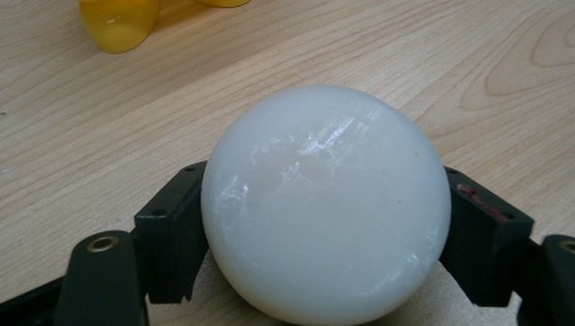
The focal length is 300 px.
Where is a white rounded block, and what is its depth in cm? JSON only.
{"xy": [326, 204], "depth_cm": 6.7}
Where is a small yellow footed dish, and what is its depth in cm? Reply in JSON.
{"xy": [118, 19], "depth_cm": 13.4}
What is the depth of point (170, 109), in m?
0.128
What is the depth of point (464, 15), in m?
0.147
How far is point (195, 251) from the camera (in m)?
0.076
